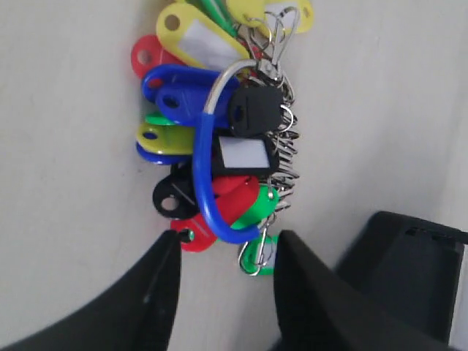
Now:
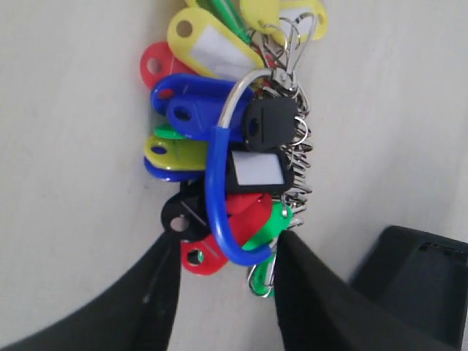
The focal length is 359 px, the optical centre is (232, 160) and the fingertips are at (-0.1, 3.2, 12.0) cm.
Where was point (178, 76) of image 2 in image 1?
[166, 66]
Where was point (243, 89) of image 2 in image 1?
[228, 78]
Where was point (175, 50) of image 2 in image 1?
[163, 43]
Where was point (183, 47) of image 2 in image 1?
[172, 39]
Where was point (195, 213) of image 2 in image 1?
[185, 194]
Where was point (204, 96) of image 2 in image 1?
[192, 85]
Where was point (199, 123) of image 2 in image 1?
[187, 111]
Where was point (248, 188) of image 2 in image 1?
[235, 171]
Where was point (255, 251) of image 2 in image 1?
[244, 231]
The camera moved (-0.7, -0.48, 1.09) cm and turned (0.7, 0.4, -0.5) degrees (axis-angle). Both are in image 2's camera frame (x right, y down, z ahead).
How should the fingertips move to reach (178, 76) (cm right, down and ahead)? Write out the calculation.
Match in image 1: (166, 66)
Lens distortion: small, but the parallax is too slight for a reliable depth
Estimated depth ~ 13.9 cm
Right of the camera = (x - centre x) * depth / focal length = (178 - 232) * 13.9 / 359 = -2.1 cm
Down from the camera = (y - centre y) * depth / focal length = (76 - 160) * 13.9 / 359 = -3.3 cm
From the fingertips = (right, down, depth) - fingertips = (-2.1, -3.3, 13.9) - (-0.1, 3.2, 12.0) = (-2.0, -6.5, 1.9) cm
Between the fingers? no
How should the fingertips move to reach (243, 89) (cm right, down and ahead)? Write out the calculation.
Match in image 1: (228, 78)
Lens distortion: small
Without the rotation = (228, 78) rotated by (-0.7, -0.4, 0.5) degrees = (226, 83)
Parallax in x = 226 - 243 = -17 px
Pixels from centre = 226 - 232 = -6 px
Depth = (focal length * move right - pixels from centre * move ahead) / parallax = (359 * (-0.7) - (-6) * 1.09) / (-17) = (-251.3 - (-6.54)) / (-17) = -244.76 / (-17) = 14.4 cm
Right of the camera = (x - centre x) * depth / focal length = (243 - 232) * 14.4 / 359 = 0.4 cm
Down from the camera = (y - centre y) * depth / focal length = (89 - 160) * 14.4 / 359 = -2.8 cm
From the fingertips = (right, down, depth) - fingertips = (0.4, -2.8, 14.4) - (-0.1, 3.2, 12.0) = (0.5, -6.0, 2.4) cm
Between the fingers? no
